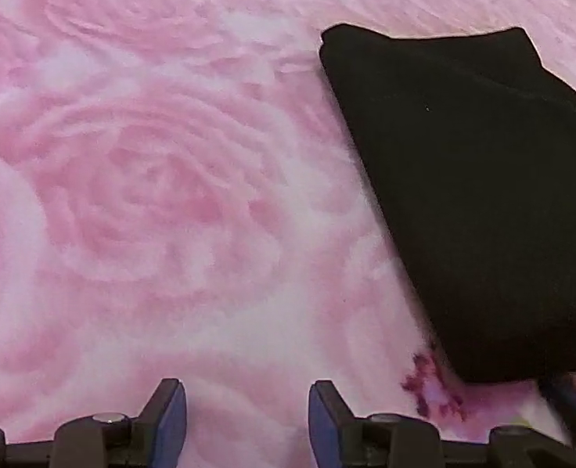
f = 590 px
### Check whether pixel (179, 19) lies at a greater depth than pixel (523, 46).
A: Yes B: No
B

